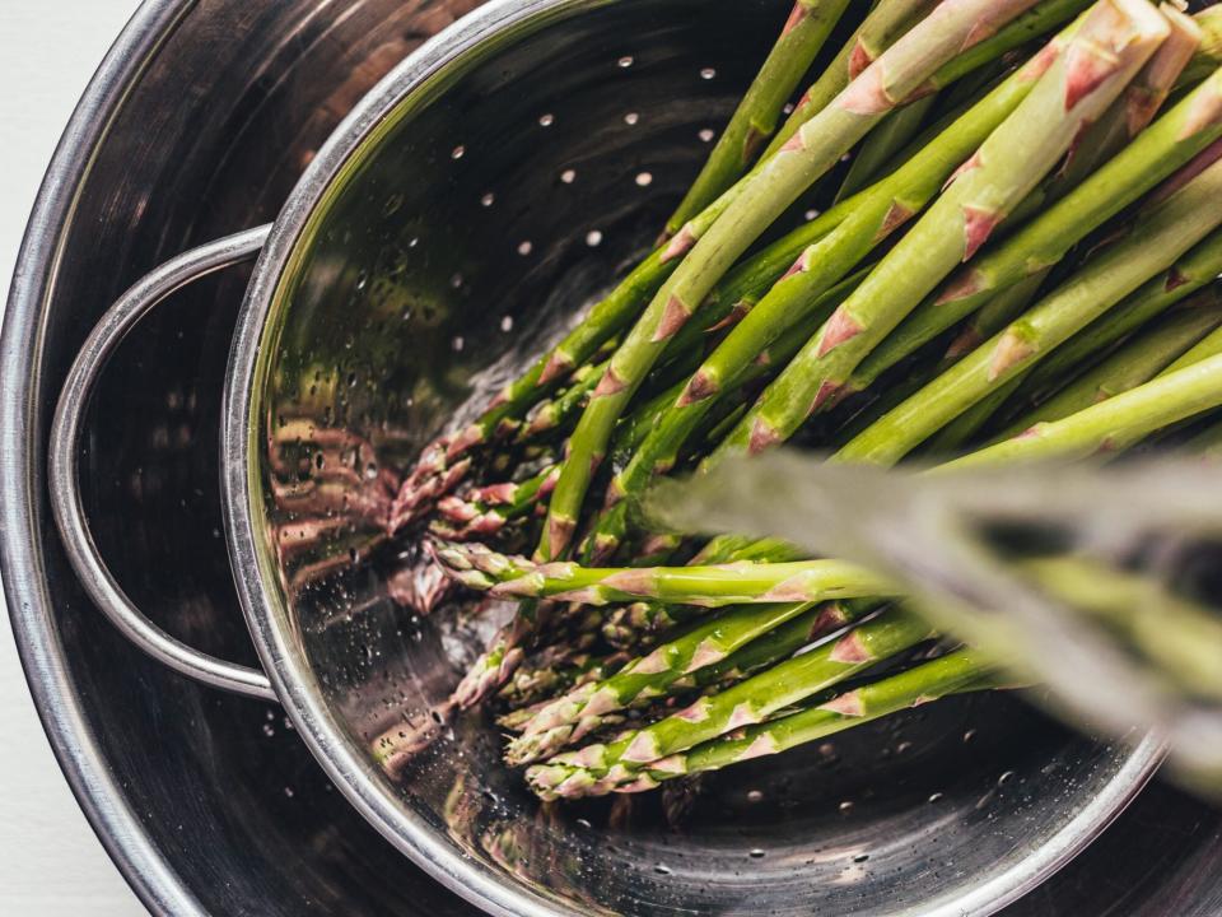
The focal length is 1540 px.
camera to the colander handle seen at x=69, y=462 distance pls
Answer in centimeters.
35.8 cm.

How far is it from the asparagus spear seen at x=829, y=265 over to the colander handle seen at x=69, y=462? Answer in centimeters.
18.0 cm.

